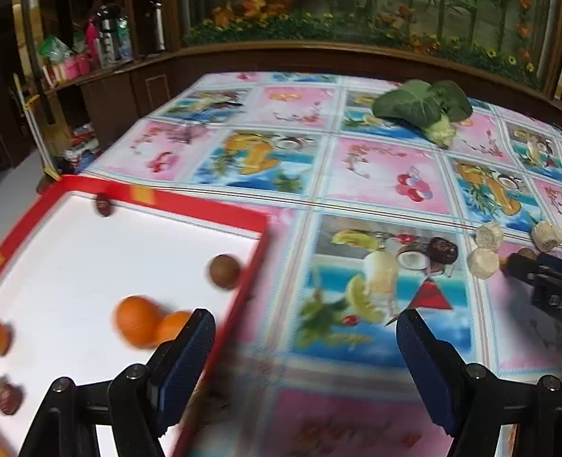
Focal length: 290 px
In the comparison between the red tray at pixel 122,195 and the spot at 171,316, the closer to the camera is the spot at 171,316.
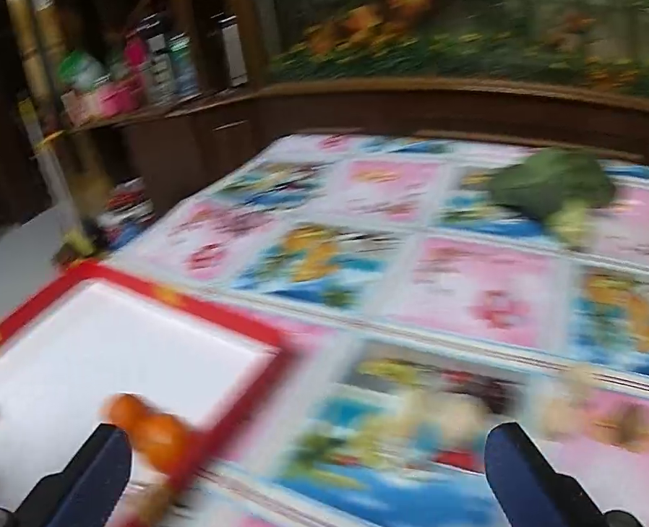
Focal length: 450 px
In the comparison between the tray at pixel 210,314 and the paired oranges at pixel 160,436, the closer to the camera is the paired oranges.
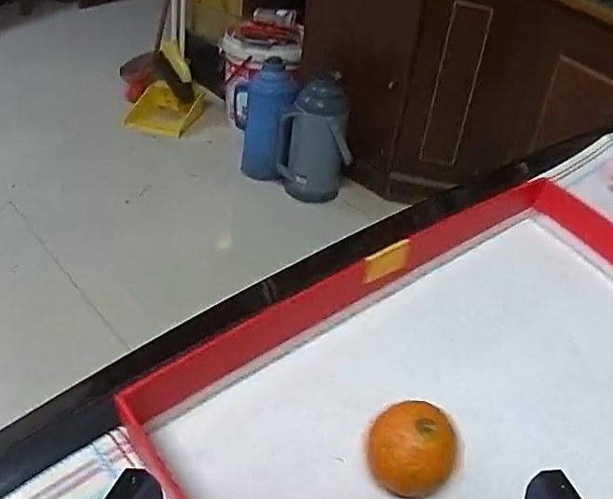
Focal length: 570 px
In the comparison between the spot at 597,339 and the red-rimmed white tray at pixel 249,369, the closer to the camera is the red-rimmed white tray at pixel 249,369.
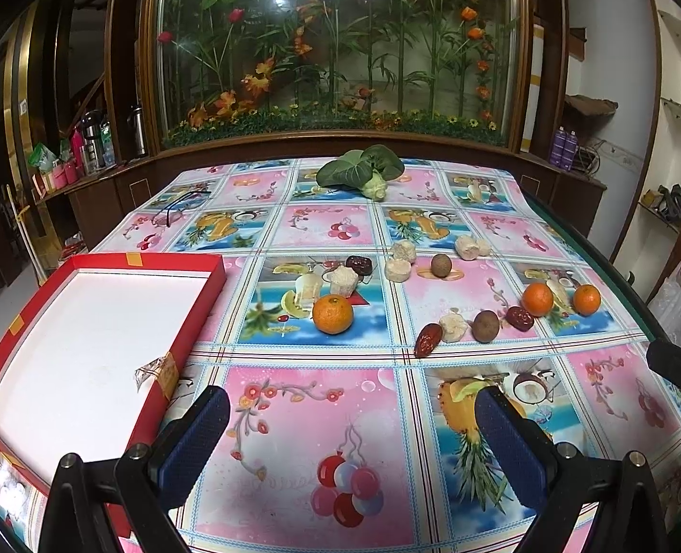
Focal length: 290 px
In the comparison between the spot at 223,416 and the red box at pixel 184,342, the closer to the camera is the spot at 223,416.
